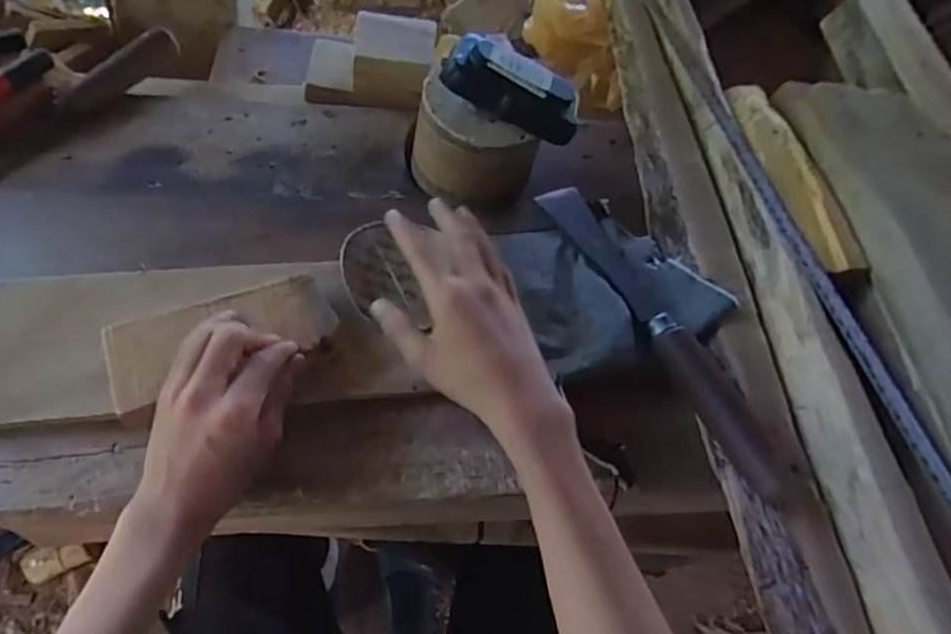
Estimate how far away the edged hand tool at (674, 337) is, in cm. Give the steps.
Opposite edges: (555, 190), (785, 496)
Actual size across the line of sight ≈ 27.2 cm
Size in pixels = sqrt((785 - 555)^2 + (496 - 190)^2) = 383 px
Focal length ≈ 580 px
Distance = focal length * actual size / size in pixels = 580 * 27.2 / 383 = 41.2 cm
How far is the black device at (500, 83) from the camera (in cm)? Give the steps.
Opposite edges: (451, 48), (576, 132)
Actual size across the line of sight ≈ 11.2 cm
Size in pixels = sqrt((576 - 451)^2 + (132 - 48)^2) = 151 px
Distance = focal length * actual size / size in pixels = 580 * 11.2 / 151 = 43.0 cm
